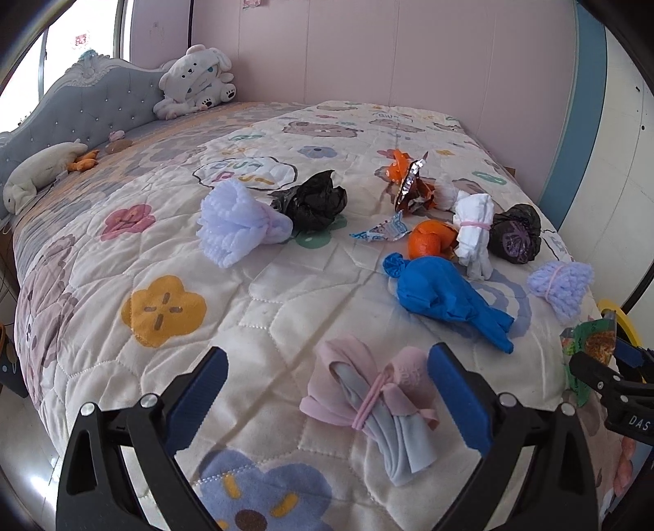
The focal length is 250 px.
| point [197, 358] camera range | 139mm |
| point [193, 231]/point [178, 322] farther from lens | point [193, 231] |
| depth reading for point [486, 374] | 133mm |
